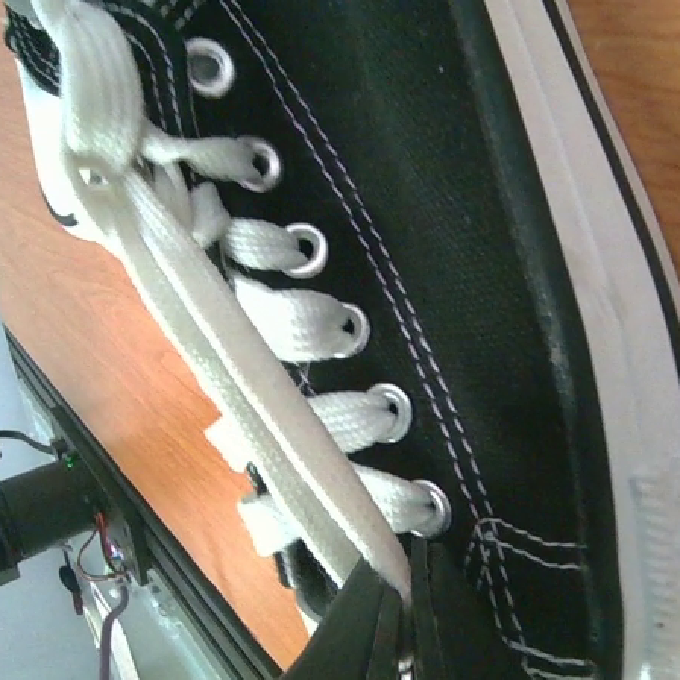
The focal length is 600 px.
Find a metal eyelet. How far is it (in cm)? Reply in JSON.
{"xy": [401, 406], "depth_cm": 10.5}
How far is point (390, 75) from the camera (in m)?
0.086
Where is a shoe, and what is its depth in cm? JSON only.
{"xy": [374, 208], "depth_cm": 9.8}
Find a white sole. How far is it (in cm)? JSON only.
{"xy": [667, 477], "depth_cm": 7.6}
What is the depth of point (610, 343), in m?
0.073
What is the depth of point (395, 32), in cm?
8.3
